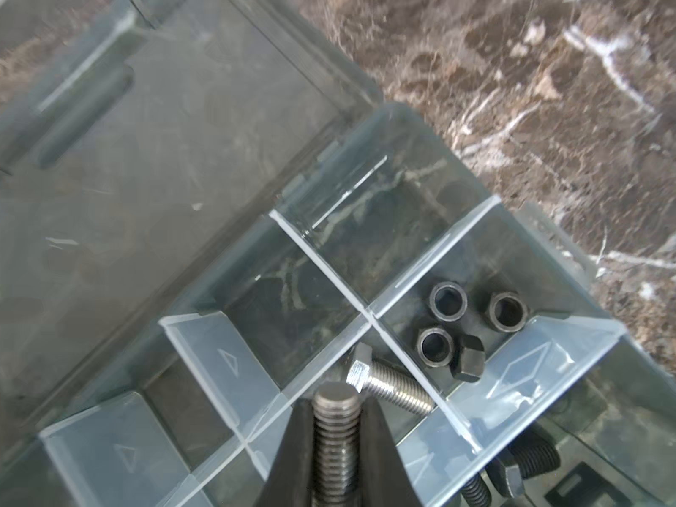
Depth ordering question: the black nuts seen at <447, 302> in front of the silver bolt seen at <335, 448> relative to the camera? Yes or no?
No
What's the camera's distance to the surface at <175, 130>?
20.2 cm
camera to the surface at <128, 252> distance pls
19.7 cm
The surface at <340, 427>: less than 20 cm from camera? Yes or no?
Yes
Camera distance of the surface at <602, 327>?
11.6 cm
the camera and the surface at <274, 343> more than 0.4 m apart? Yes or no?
No
